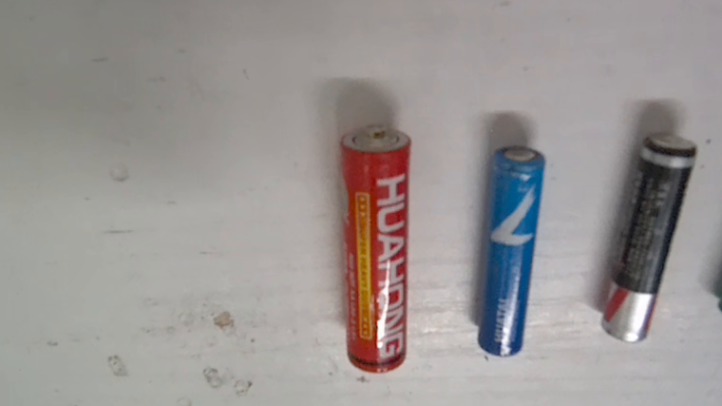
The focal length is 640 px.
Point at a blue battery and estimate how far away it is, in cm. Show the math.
Location: (515, 164)
Endpoints: (500, 356), (520, 146)
Span in pixels = √((520 - 500)² + (356 - 146)²) = 211 px
Real span ≈ 4.4 cm
Depth = focal length · real span / span in pixels = 640 · 4.4 / 211 = 13.3 cm
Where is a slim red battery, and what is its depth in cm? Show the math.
Location: (375, 148)
Endpoints: (376, 125), (376, 372)
Span in pixels = 372 - 125 = 247 px
Real span ≈ 4.8 cm
Depth = focal length · real span / span in pixels = 640 · 4.8 / 247 = 12.4 cm
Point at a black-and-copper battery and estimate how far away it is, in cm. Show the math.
Location: (667, 156)
Endpoints: (616, 336), (673, 135)
Span in pixels = √((673 - 616)² + (336 - 135)²) = 209 px
Real span ≈ 4.3 cm
Depth = focal length · real span / span in pixels = 640 · 4.3 / 209 = 13.2 cm
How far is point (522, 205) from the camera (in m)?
0.125
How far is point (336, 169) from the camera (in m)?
0.130
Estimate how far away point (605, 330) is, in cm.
14.4
